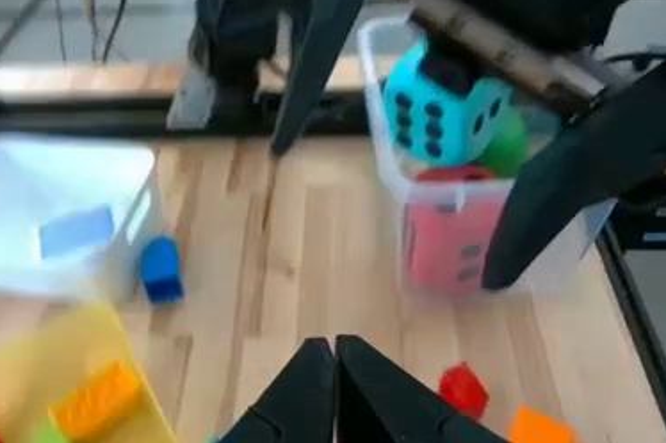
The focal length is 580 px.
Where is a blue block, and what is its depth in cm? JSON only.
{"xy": [159, 267], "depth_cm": 51.8}
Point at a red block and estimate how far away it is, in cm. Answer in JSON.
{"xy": [463, 390], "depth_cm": 41.5}
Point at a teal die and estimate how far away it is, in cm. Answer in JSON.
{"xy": [440, 107], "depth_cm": 45.8}
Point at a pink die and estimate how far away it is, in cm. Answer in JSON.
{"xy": [446, 239], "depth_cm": 44.8}
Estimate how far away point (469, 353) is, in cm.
47.1
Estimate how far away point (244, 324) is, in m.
0.508
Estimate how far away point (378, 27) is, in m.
0.541
